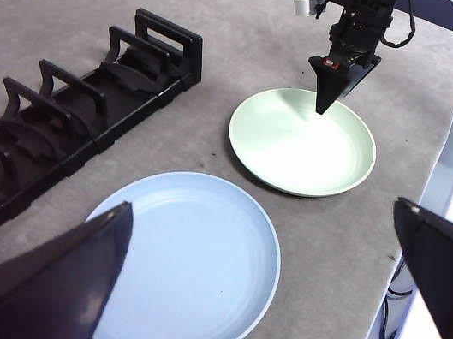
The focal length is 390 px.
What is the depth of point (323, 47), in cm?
73.8
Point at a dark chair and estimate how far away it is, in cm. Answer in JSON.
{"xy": [433, 9], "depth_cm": 163.8}
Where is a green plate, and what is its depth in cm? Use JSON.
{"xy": [283, 151], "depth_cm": 52.8}
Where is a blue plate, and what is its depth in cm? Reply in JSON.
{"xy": [190, 253], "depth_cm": 40.5}
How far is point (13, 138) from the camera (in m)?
0.46
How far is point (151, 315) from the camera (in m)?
0.36
